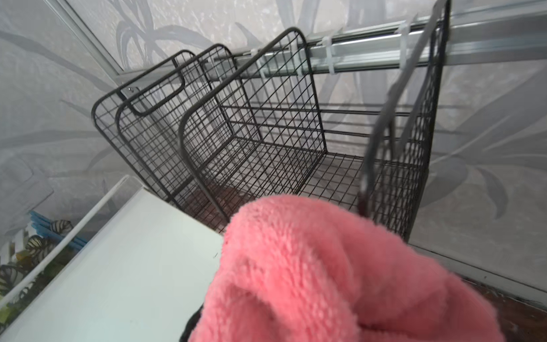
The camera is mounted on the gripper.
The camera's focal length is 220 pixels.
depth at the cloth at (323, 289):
2.2 inches.
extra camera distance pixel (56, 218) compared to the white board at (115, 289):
16.2 inches.
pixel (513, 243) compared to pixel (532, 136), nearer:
Pixel (532, 136).
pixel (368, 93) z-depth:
11.3 inches.
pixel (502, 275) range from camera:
14.8 inches.
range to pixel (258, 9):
11.6 inches.
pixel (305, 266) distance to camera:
2.2 inches.
